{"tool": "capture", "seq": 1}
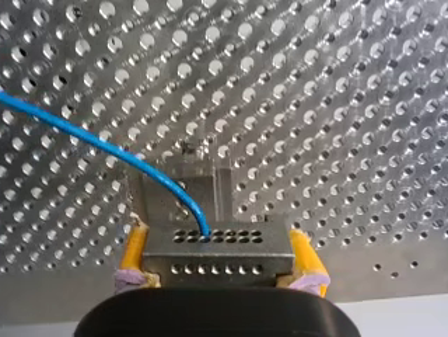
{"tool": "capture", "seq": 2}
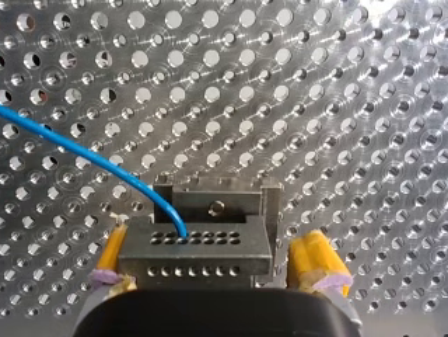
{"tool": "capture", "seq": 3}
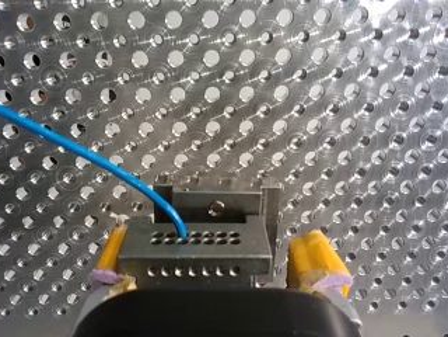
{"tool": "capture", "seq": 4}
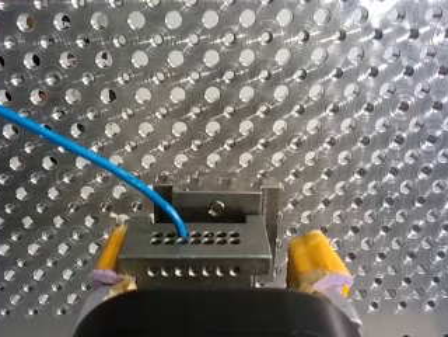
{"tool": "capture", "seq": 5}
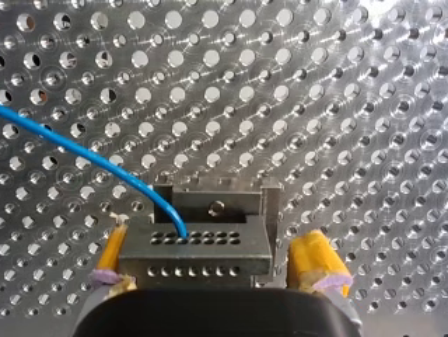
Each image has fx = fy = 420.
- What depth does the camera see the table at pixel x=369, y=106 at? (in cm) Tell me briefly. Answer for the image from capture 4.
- Roughly 24.9 centimeters.
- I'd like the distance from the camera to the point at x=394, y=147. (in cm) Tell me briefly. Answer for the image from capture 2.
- It's roughly 25.8 centimeters from the lens.
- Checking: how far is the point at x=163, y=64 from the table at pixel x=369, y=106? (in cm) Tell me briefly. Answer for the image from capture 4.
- It's about 12.1 centimeters.
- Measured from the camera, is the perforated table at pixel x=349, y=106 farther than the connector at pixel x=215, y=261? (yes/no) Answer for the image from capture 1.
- yes
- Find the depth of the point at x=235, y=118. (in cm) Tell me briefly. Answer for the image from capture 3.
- I'd say 24.9 centimeters.
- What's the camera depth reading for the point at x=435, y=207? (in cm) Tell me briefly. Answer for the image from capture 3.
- The camera is 27.3 centimeters from the point at x=435, y=207.
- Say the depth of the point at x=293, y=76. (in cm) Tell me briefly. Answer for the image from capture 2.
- Around 24.2 centimeters.
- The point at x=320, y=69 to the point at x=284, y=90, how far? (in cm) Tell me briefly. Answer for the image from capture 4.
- 2.2 centimeters
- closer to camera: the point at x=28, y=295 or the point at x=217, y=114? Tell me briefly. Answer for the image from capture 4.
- The point at x=217, y=114, it seems.
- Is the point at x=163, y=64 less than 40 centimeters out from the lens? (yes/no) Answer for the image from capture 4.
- yes
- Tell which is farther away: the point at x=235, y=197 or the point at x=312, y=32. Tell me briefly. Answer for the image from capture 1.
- The point at x=235, y=197 sits farther back.
